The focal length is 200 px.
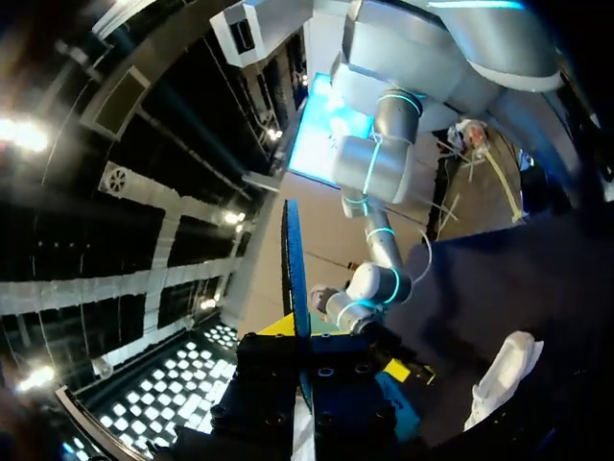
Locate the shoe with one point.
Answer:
(503, 375)

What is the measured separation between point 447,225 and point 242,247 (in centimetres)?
626.5

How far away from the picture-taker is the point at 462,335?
414mm

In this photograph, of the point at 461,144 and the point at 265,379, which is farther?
the point at 461,144

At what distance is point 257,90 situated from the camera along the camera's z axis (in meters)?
4.954

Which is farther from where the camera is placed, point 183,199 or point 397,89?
point 183,199

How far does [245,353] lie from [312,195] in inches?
86.78

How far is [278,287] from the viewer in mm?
2444

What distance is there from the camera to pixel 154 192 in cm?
337.9

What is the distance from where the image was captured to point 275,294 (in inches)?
96.77

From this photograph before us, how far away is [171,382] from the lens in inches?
133.76

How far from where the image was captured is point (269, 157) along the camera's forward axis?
6652 mm

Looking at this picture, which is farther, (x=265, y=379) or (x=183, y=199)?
(x=183, y=199)

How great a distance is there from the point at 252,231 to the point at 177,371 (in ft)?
17.327

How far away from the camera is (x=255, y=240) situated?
6825 millimetres

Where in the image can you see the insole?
(293, 265)

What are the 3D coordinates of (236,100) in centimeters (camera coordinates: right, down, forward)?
(-194.1, -378.6, 454.8)

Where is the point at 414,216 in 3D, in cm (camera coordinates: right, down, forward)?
(130.7, -22.3, 217.2)

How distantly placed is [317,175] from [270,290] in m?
1.493
